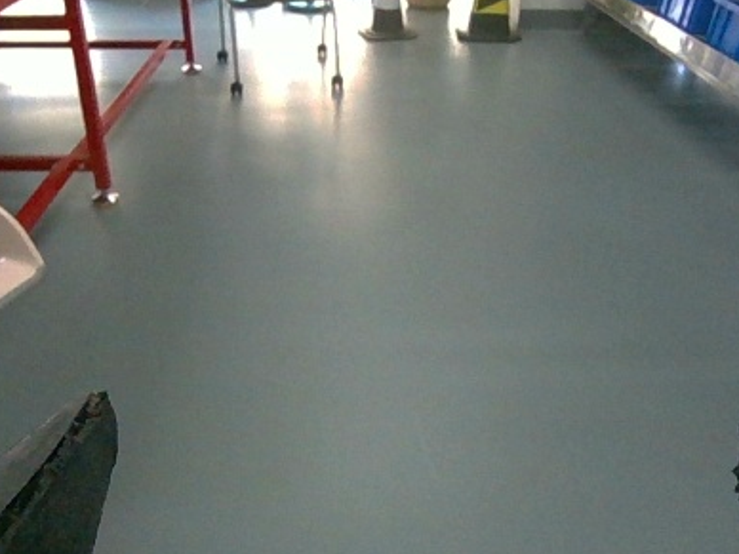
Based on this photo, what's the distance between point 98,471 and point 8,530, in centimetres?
approx. 2.1 centimeters

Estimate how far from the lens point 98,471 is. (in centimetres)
approx. 9.4 centimeters

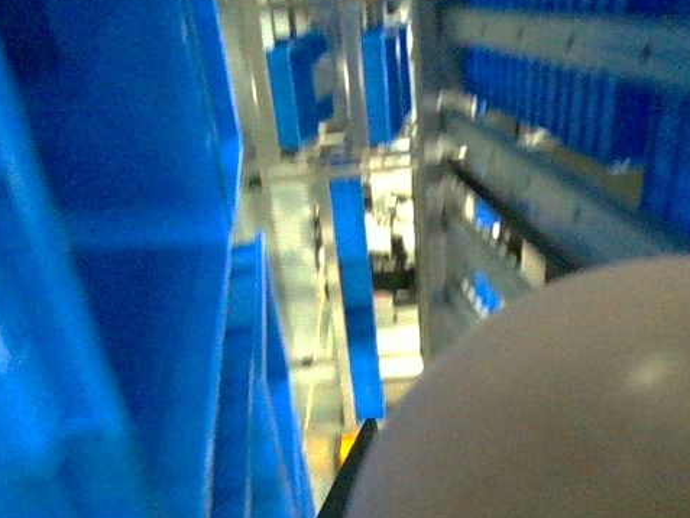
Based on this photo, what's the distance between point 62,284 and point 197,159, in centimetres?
approx. 40.3 centimeters

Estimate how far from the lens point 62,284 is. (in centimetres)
approx. 15.3 centimeters

